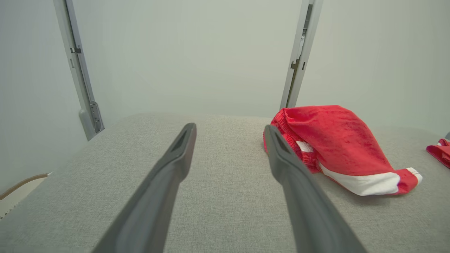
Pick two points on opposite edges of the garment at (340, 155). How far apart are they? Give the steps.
Physical size ≈ 10.0 cm
Opposite edges: (324, 174), (367, 127)
Size in pixels = √((367 - 324)² + (174 - 127)²) = 64 px
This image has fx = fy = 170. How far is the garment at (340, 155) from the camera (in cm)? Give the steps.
Distance = focal length × physical size / size in pixels = 170 × 10.0 / 64 = 26.6 cm
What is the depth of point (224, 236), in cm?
21.3
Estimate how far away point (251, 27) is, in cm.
74.5
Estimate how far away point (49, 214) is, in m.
0.221
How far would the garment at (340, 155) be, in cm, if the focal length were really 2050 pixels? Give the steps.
Distance = focal length × physical size / size in pixels = 2050 × 10.0 / 64 = 320.3 cm
